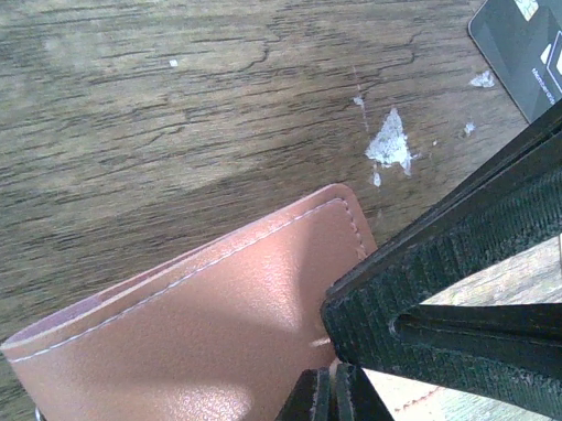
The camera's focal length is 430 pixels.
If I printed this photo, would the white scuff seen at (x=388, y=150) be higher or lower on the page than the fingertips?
higher
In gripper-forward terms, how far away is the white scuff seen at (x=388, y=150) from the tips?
51 millimeters
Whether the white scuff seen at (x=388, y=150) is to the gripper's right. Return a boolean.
true
